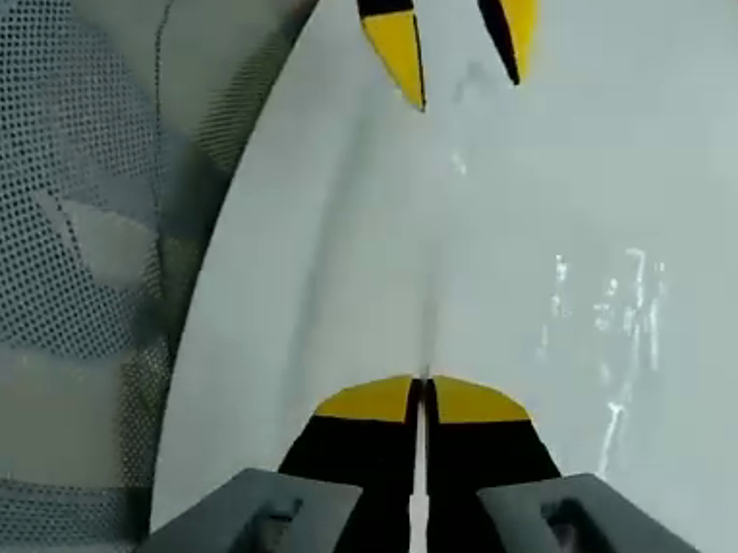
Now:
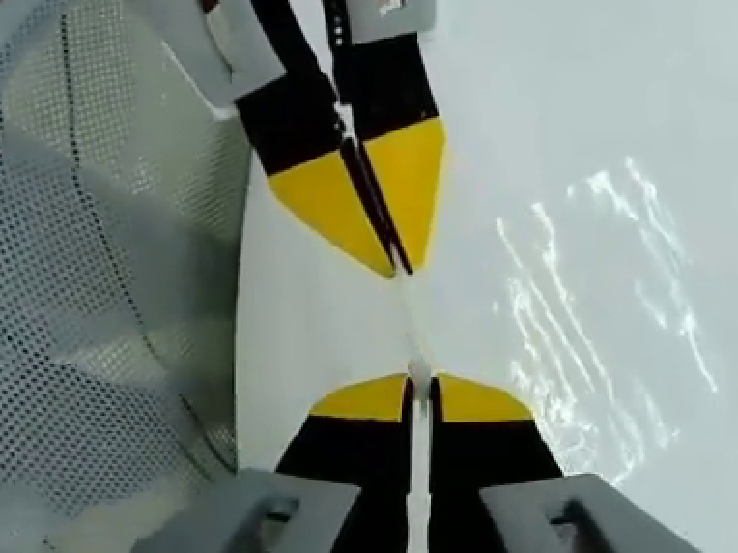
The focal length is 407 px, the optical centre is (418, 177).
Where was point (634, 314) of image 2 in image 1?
[574, 275]
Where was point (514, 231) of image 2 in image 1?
[488, 175]
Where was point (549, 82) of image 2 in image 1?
[546, 81]
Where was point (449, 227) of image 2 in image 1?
[437, 154]
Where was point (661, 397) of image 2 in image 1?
[585, 356]
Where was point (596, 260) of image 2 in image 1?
[550, 220]
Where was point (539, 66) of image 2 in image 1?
[541, 68]
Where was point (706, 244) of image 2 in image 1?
[648, 247]
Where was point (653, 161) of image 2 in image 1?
[617, 168]
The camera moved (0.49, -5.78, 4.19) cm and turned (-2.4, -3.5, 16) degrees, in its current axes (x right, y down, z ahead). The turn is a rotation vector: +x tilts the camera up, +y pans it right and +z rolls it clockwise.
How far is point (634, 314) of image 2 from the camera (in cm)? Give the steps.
Same point in image 1: (574, 275)
Lens distortion: too large to triangulate
Depth by eye ≈ 20.3 cm
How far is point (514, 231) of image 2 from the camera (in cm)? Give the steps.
Same point in image 1: (488, 175)
Lens distortion: small
Without the rotation = (488, 175) rotated by (2.4, 3.5, -16) degrees = (508, 135)
Disparity in y = 135 − 231 = -96 px
Pixels from centre = 135 − 177 = -42 px
Depth = (focal length × move down − pixels from centre × move ahead) / disparity = (407 × (-5.78) − (-42) × 4.19) / (-96) = (-2352.46 − (-175.98)) / (-96) = -2176.48 / (-96) = 22.7 cm
